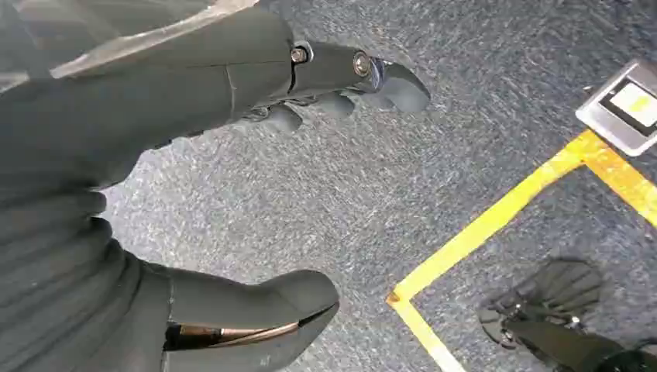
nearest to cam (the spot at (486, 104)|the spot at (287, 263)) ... spot at (486, 104)
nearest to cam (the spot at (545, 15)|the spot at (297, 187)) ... spot at (545, 15)
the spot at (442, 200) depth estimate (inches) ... 28.9
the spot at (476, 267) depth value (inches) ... 28.2
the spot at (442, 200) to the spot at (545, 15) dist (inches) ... 15.6
